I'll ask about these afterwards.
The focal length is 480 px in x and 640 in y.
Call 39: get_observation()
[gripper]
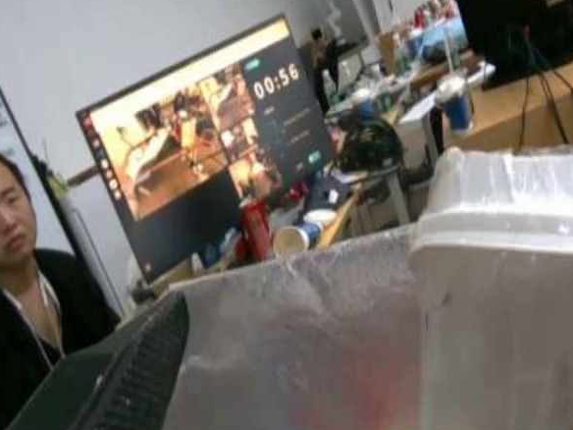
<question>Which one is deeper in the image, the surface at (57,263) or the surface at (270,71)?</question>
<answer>The surface at (57,263).</answer>
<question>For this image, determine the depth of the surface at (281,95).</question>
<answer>1.44 meters.</answer>
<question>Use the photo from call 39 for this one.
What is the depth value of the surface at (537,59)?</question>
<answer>1.56 meters.</answer>
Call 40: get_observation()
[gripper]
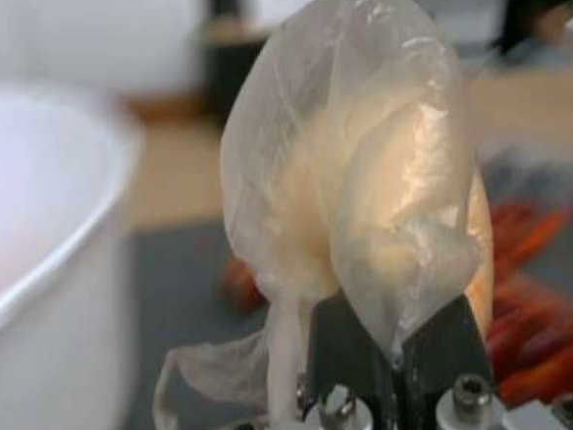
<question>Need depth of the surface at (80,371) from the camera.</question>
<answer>0.19 meters.</answer>
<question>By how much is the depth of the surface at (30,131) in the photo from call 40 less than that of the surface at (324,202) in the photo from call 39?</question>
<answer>1.15 meters.</answer>
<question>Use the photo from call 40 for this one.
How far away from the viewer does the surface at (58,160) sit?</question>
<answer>0.27 meters.</answer>
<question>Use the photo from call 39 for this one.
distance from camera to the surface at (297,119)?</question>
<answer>1.46 meters.</answer>
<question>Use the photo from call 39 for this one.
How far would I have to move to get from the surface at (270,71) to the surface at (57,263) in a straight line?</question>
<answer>0.86 meters.</answer>
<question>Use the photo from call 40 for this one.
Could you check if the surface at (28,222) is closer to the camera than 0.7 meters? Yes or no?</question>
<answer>Yes.</answer>
